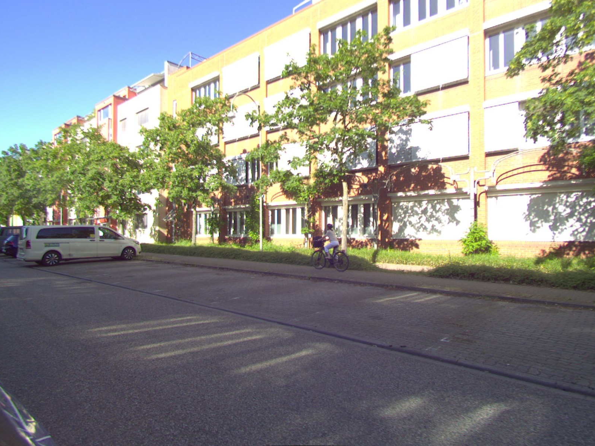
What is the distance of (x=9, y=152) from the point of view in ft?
159

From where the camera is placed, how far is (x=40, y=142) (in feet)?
142

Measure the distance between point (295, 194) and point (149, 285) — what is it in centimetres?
1180

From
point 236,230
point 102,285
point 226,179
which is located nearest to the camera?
point 102,285

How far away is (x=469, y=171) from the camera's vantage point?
16.2 metres

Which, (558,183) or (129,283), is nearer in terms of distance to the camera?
(129,283)

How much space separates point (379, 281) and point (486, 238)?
668 cm

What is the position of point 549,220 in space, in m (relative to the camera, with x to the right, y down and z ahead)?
(9.98, -0.09, 14.40)

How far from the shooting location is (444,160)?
674 inches

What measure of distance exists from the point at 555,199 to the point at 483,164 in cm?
302

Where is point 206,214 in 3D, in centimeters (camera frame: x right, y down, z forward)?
(-732, -68, 3016)

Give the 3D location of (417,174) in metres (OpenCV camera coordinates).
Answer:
(5.84, -2.28, 17.92)

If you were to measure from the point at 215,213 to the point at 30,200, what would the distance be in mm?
27777

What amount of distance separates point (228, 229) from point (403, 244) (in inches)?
571

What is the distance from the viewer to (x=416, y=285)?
378 inches

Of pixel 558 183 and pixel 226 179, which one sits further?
pixel 226 179

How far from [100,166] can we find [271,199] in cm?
1298

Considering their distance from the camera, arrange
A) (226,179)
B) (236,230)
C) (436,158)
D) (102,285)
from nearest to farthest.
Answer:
1. (102,285)
2. (436,158)
3. (226,179)
4. (236,230)

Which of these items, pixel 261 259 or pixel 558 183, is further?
pixel 261 259

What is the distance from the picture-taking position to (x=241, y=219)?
27666mm

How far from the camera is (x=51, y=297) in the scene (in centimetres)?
905

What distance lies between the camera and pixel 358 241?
2009 centimetres

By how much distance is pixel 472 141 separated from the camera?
16095 mm
